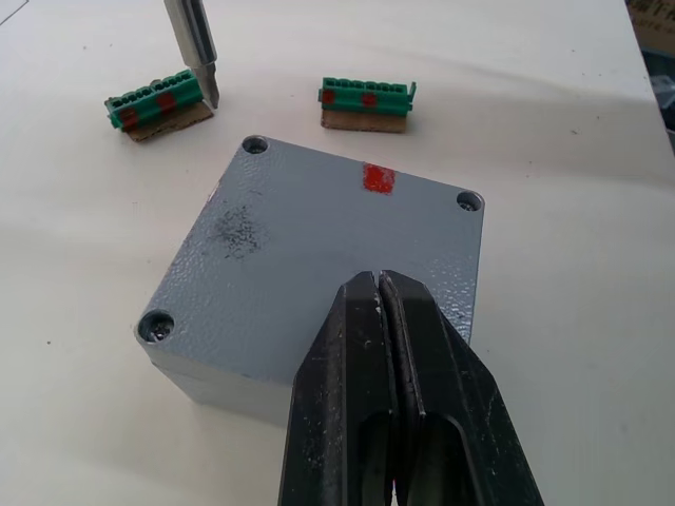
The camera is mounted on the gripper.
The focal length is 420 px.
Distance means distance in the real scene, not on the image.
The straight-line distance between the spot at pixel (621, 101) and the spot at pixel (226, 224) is 264mm.
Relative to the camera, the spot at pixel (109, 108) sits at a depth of 185mm.
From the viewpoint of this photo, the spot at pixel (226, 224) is 112mm away.
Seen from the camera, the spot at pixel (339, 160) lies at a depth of 128mm.
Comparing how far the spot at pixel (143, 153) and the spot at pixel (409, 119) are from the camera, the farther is the spot at pixel (409, 119).
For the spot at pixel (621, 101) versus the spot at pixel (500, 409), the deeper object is the spot at pixel (621, 101).
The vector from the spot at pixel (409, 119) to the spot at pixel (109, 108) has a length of 149mm.
